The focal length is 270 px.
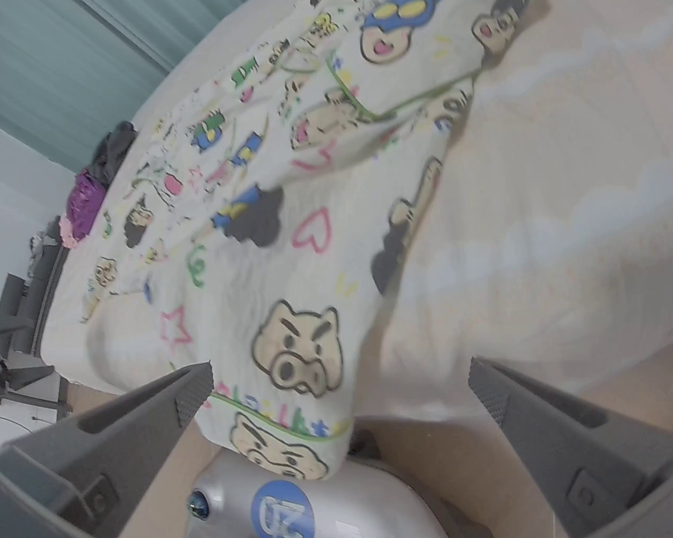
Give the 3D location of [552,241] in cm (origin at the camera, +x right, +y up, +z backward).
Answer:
(7.5, 0.8, -8.0)

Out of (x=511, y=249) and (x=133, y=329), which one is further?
(x=133, y=329)

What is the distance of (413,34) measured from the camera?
0.341 ft

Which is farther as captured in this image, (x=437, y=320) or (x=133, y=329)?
(x=133, y=329)

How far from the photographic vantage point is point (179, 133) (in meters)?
0.35

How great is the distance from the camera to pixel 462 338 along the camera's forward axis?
9.4cm

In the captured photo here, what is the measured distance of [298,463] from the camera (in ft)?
0.38

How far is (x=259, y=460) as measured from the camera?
123 mm

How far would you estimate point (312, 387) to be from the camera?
0.375 ft

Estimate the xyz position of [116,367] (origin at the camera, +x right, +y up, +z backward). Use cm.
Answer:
(-24.6, -11.9, -25.2)

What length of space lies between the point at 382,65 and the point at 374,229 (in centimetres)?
8.7

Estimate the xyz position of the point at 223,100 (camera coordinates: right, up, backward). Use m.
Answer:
(-0.142, 0.205, -0.282)

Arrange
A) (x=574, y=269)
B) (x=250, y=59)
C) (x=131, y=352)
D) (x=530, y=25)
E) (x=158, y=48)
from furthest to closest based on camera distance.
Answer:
(x=158, y=48)
(x=250, y=59)
(x=131, y=352)
(x=530, y=25)
(x=574, y=269)

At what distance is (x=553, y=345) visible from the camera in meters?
0.08

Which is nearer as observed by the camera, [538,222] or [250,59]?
[538,222]

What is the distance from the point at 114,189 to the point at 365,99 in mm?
736

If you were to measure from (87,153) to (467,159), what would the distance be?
9.010 ft

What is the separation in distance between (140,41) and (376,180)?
78.52 inches

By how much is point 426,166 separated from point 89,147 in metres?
2.67

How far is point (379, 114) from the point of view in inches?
4.82

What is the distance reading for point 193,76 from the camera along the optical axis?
553mm

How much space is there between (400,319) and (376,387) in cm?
3.6

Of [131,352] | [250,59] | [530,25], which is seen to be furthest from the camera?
[250,59]
